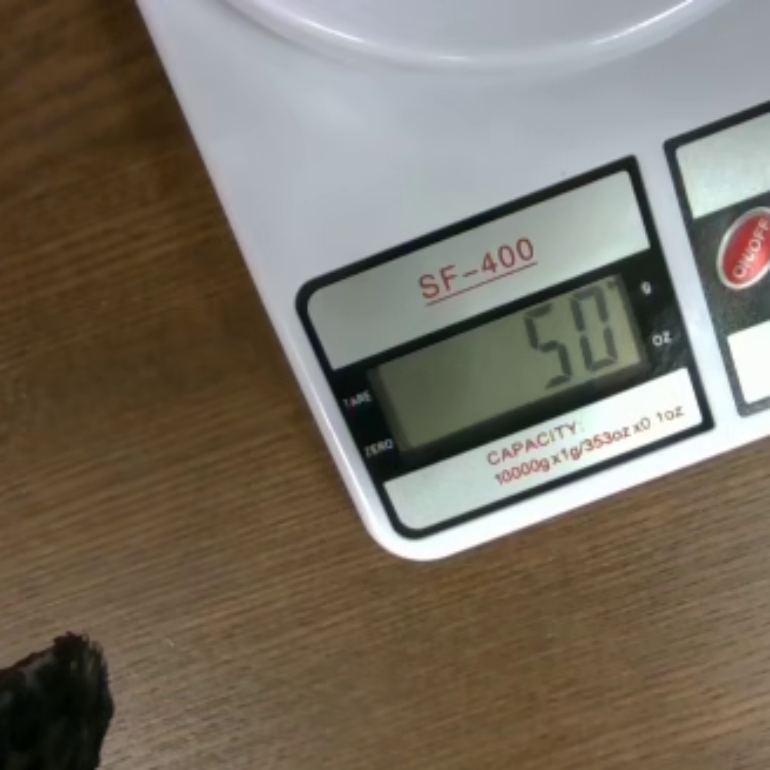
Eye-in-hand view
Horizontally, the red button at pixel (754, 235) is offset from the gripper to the right.
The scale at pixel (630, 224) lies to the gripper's right.
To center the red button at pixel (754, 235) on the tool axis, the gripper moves 5.4 cm right and 4.0 cm up.
